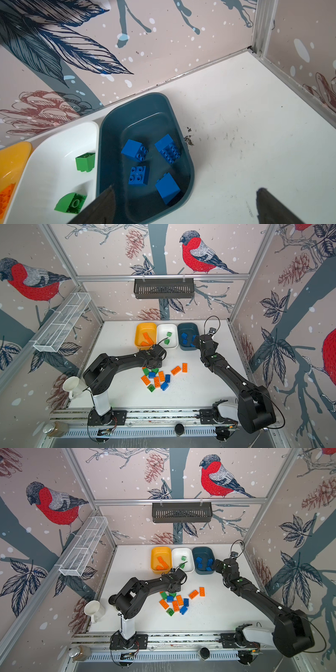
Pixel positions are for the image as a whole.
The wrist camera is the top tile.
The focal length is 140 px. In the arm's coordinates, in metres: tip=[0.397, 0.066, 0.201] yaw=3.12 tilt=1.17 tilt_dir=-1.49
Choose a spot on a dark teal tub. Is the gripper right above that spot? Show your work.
Dark teal tub: pixel (141, 107)
Going straight down, the gripper lands at: (212, 220)
Gap right in the image ~ -0.145 m
Gap up in the image ~ 0.222 m
Image right, in the arm's axes = (cos(yaw), sin(yaw)) = (cos(3.12), sin(3.12)) = (-1.000, 0.022)
Image up, in the arm's axes = (-sin(yaw), cos(yaw)) = (-0.022, -1.000)
Move = gap right * image right + gap up * image up = -0.145 * (-1.000, 0.022) + 0.222 * (-0.022, -1.000) = (0.140, -0.225) m
Goal = tip + move = (0.397, 0.066) + (0.140, -0.225) = (0.537, -0.159) m
Distance to move = sqrt(0.140**2 + (-0.225)**2) = 0.265 m
Lined up (within 0.02 m)? 0.265 >= 0.02, so no
